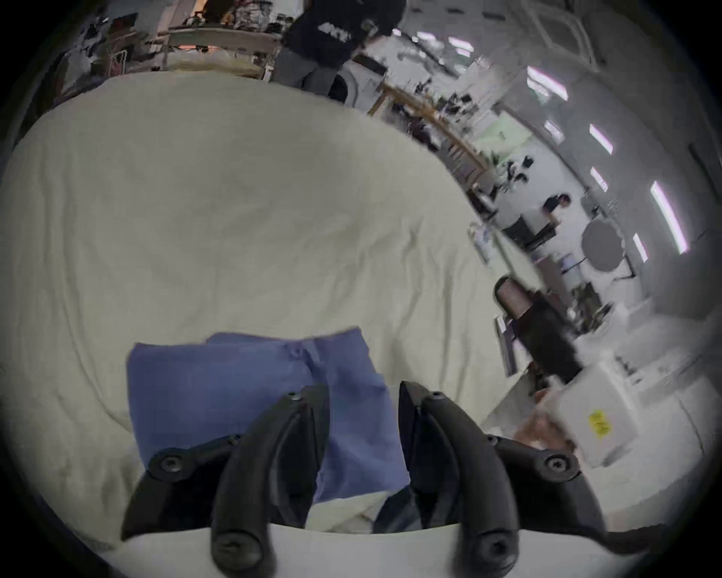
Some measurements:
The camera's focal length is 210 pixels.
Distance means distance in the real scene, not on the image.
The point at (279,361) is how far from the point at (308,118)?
The distance from the point at (308,118) to the point at (279,361) is 27.5 inches.
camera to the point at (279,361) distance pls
The point at (279,361) has a depth from the camera of 8.0 inches.
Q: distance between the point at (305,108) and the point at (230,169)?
A string stretched from the point at (305,108) to the point at (230,169) would measure 20.9 inches.
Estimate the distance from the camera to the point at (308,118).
The range from the camera to the point at (308,118) is 20.6 inches.
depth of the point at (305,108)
The camera's distance to the point at (305,108) comes out to 22.0 inches.
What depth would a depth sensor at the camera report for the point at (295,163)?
By my estimate, the point at (295,163) is 14.5 inches from the camera.
